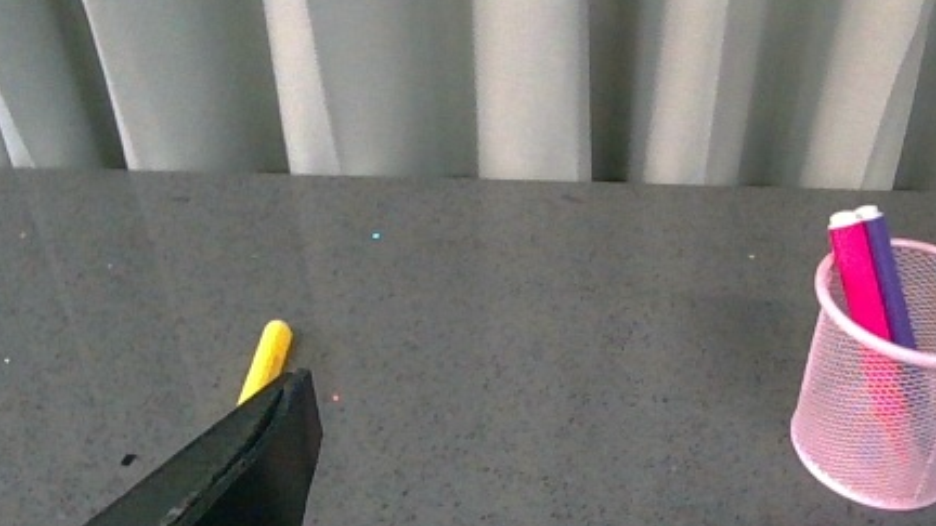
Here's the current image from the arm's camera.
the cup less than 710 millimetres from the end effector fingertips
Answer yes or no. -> Yes
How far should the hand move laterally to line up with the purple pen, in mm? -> Right 129 millimetres
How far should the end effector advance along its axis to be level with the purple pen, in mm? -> 240 millimetres
